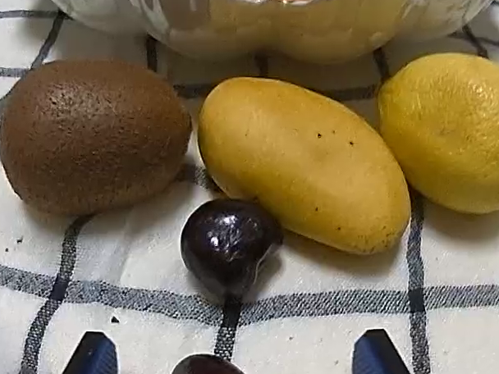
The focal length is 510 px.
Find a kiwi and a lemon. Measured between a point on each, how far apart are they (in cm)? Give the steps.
Kiwi: pixel (91, 137), depth ≈ 14.3 cm
Lemon: pixel (464, 126), depth ≈ 14.4 cm
Gap in the image plane ≈ 11.3 cm
Depth gap = 14.4 − 14.3 = 0.1 cm
Total distance = √(gap in the image plane² + depth gap²) = √(11.3² + 0.1²) = 11.3 cm
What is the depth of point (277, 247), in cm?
15.0
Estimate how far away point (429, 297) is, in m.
0.16
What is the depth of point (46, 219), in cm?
17.1
